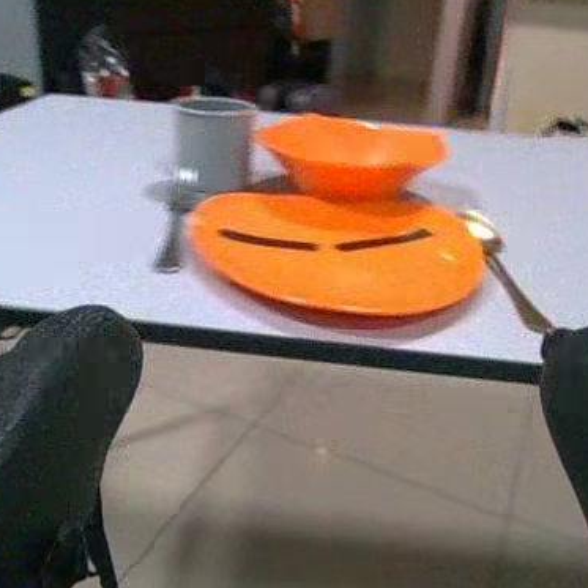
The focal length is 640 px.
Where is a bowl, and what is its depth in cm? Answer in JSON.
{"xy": [328, 145], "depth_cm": 64.5}
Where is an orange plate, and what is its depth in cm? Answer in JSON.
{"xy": [292, 248], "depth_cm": 48.1}
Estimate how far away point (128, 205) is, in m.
0.556
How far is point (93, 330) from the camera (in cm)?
8.6
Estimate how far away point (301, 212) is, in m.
0.545
